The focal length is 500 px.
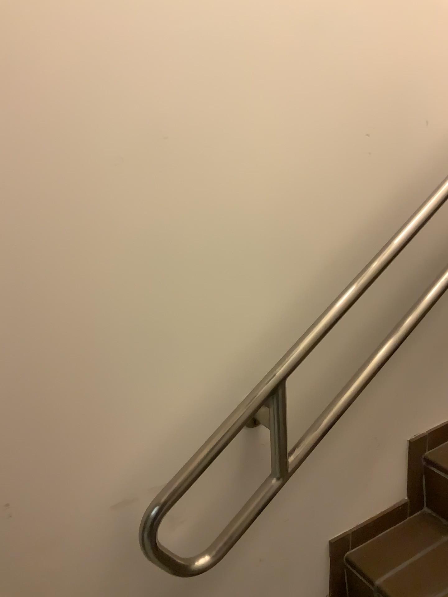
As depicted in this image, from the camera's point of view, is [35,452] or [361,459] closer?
[35,452]

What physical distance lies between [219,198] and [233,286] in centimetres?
17

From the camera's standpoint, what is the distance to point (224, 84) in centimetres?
85

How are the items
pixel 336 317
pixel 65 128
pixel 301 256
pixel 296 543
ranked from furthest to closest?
pixel 296 543, pixel 336 317, pixel 301 256, pixel 65 128

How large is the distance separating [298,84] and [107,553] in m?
0.94

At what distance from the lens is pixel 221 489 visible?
103 cm

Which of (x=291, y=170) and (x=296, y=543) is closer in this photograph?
(x=291, y=170)

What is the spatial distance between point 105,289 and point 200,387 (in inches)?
10.9

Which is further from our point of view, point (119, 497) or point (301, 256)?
point (301, 256)

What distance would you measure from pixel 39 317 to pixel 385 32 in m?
0.86

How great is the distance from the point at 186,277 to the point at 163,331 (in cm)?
10

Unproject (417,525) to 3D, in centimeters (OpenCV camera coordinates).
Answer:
(51, 62, 132)

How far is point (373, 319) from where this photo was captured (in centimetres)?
115

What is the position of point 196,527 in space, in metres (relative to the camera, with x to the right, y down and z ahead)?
(-0.06, 0.48, 1.02)

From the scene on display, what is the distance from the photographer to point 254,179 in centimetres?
92

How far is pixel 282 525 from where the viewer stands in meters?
1.14

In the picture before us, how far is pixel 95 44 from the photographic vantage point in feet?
2.40

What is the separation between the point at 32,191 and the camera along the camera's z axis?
0.73 meters

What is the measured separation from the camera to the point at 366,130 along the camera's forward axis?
103cm

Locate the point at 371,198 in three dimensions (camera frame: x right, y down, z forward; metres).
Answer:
(0.32, -0.20, 1.07)

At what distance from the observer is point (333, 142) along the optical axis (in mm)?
993

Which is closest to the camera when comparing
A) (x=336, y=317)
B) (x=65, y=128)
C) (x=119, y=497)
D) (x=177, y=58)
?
(x=65, y=128)

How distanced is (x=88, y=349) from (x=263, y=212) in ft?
1.33
